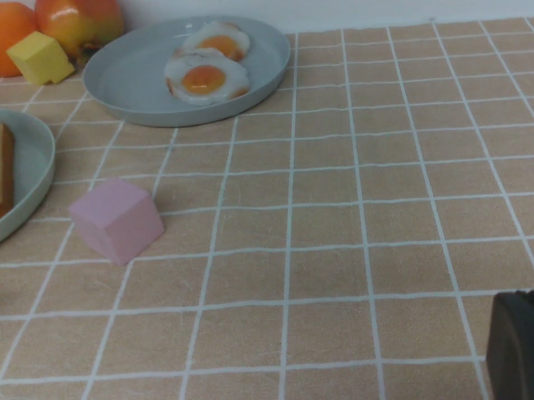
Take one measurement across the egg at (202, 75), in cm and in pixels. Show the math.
Actual span ≈ 7.1 cm
Opposite edges: (166, 84), (243, 67)
Span in pixels = √((243 - 166)² + (84 - 67)²) = 79 px
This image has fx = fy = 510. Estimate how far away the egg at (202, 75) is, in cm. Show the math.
Distance from the camera = focal length × actual span / span in pixels = 510 × 7.1 / 79 = 45.8 cm
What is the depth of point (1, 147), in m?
0.381
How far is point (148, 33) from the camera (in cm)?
52.1
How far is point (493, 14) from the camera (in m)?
0.543
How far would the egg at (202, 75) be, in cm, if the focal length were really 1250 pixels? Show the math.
Distance from the camera = focal length × actual span / span in pixels = 1250 × 7.1 / 79 = 112.3 cm
